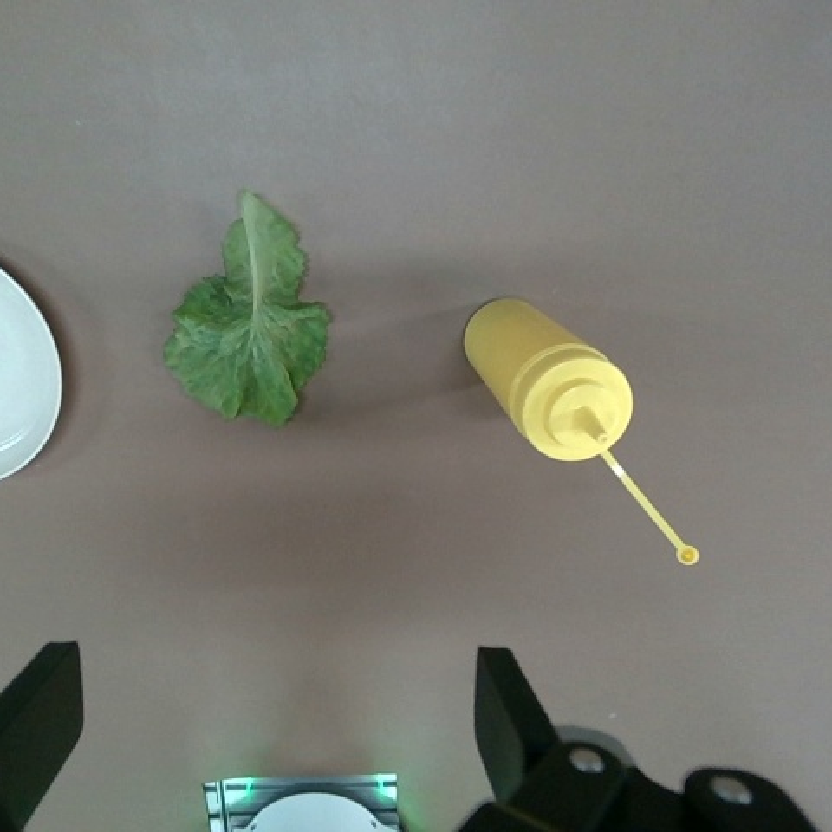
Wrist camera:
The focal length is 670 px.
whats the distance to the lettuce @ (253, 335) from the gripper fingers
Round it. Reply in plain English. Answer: About 0.36 metres.
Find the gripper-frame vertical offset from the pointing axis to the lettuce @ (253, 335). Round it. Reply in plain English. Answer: You'd move 0.08 metres up.
